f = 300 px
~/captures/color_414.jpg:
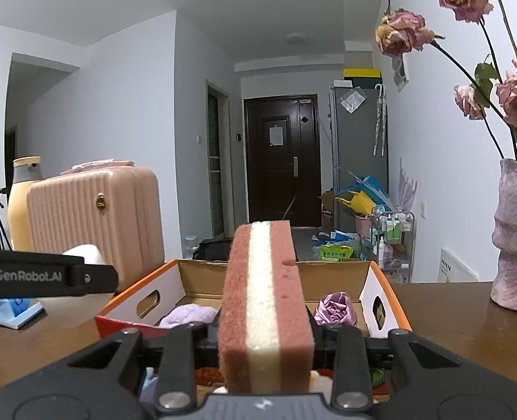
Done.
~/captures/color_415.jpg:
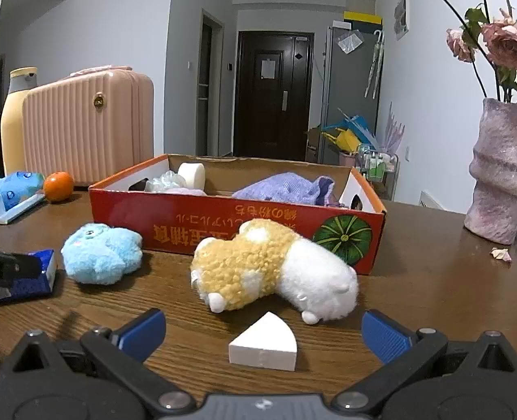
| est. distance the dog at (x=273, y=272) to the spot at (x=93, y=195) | 23 centimetres |
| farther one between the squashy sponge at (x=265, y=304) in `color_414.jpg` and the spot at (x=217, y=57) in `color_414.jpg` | the spot at (x=217, y=57) in `color_414.jpg` |
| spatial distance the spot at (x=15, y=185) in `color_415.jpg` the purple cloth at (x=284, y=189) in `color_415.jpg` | 47 centimetres |
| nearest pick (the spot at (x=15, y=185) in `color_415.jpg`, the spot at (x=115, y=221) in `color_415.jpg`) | the spot at (x=115, y=221) in `color_415.jpg` |
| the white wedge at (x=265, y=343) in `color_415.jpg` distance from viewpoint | 18 centimetres |
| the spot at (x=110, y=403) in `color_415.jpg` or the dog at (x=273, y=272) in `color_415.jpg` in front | the spot at (x=110, y=403) in `color_415.jpg` |
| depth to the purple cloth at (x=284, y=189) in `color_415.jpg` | 34 centimetres |
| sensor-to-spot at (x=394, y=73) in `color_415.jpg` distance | 209 centimetres |
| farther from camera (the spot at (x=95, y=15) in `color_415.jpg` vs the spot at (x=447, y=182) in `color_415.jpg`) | the spot at (x=95, y=15) in `color_415.jpg` |
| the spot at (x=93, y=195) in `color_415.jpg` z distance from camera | 32 centimetres |
